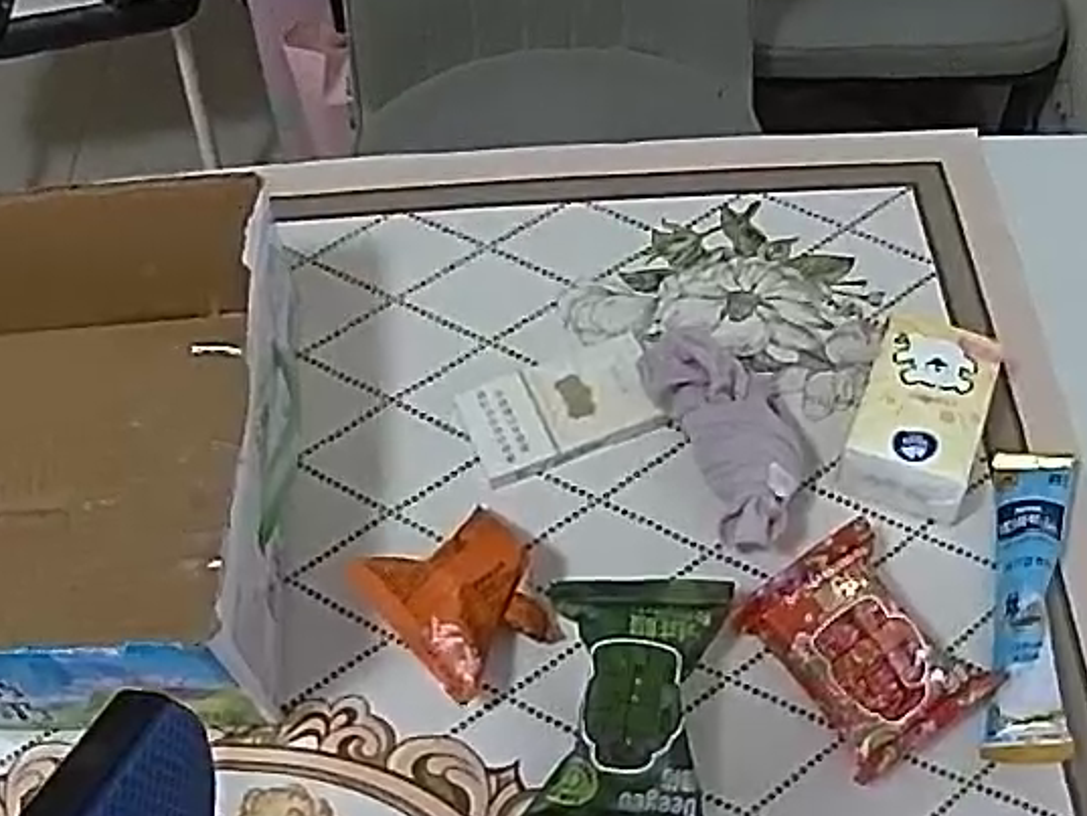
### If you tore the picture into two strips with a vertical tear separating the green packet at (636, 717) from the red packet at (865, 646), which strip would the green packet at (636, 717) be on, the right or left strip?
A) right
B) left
B

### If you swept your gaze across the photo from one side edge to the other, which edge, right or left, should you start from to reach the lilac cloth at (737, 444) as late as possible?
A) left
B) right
A

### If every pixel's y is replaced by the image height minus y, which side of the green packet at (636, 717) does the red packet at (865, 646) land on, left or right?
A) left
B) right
B

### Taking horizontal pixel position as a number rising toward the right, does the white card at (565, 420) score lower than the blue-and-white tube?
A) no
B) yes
B

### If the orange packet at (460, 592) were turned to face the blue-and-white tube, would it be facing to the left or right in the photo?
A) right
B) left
A

